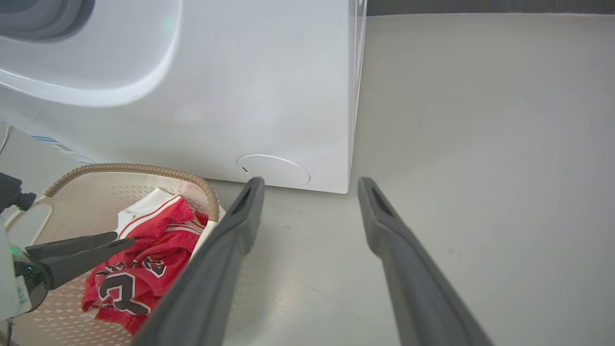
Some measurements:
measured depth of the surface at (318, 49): 16.9 cm
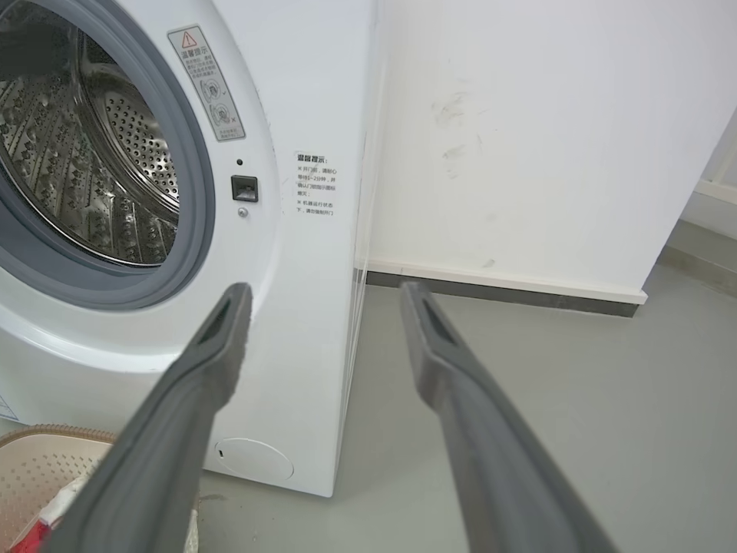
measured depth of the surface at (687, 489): 64.5 cm
